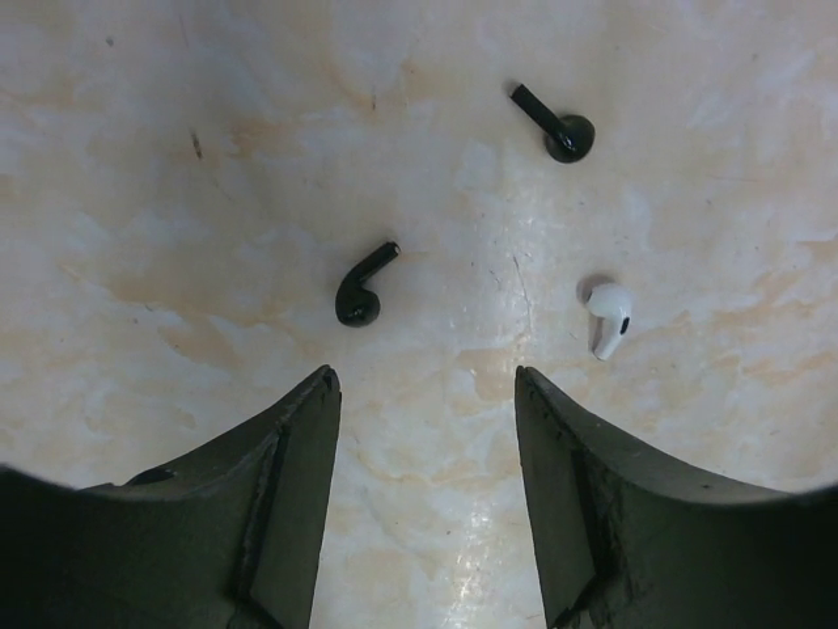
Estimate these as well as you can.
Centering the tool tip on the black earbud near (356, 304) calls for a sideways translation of 2.5cm left.
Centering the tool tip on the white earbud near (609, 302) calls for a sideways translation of 6.8cm right.
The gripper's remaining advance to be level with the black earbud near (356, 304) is 3.4cm.
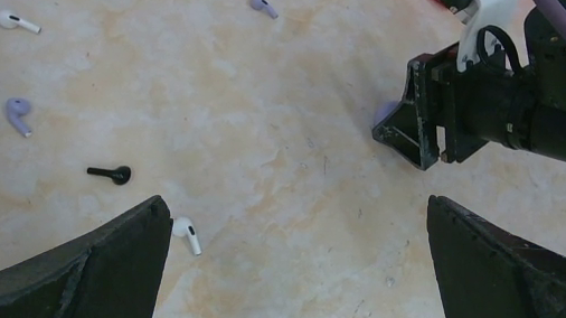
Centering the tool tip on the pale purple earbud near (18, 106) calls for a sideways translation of 22.1cm left.
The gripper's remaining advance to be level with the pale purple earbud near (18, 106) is 16.3cm.
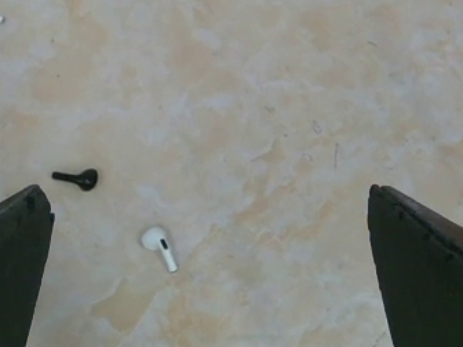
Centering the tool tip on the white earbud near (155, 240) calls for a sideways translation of 3.6cm left.
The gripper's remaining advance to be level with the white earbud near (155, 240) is 9.4cm.
